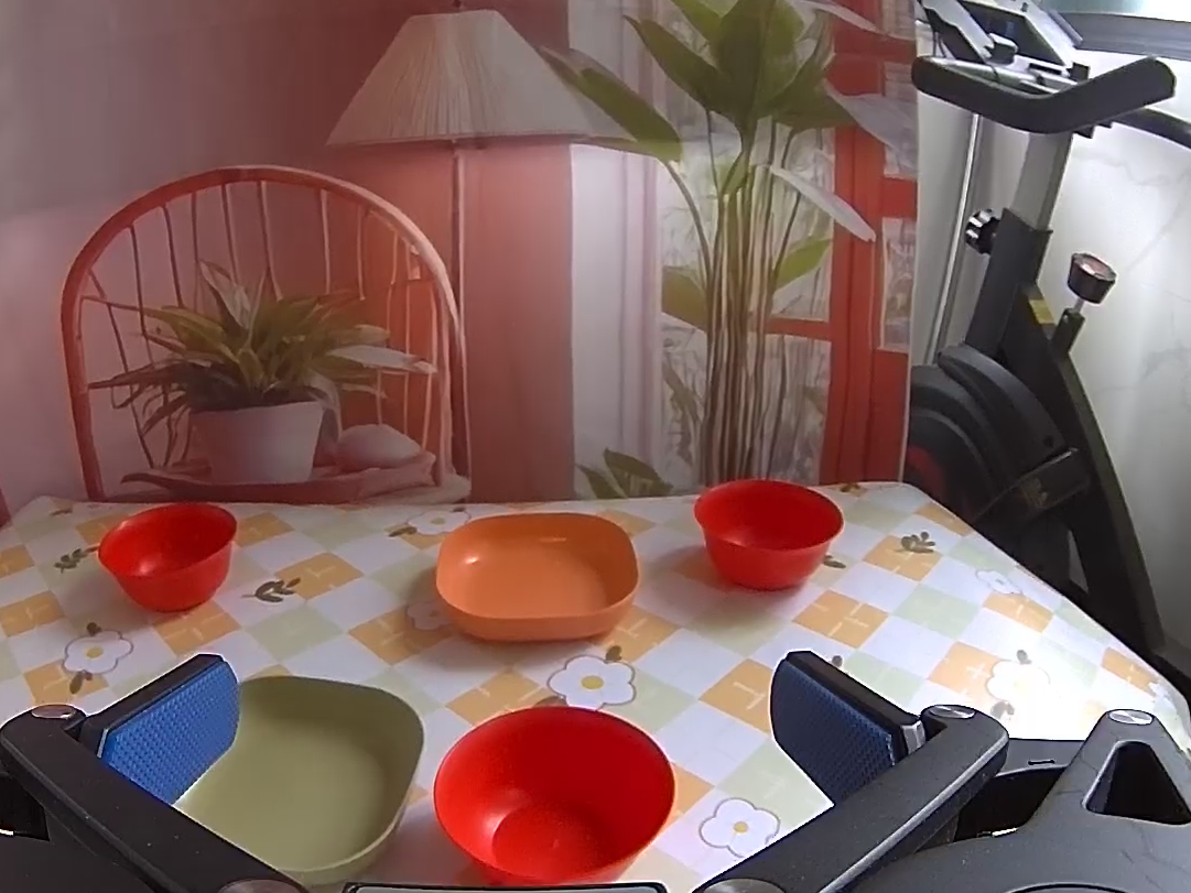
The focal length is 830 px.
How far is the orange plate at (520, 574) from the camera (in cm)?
62.0
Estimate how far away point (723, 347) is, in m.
0.85
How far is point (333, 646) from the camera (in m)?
0.57
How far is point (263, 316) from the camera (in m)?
0.79
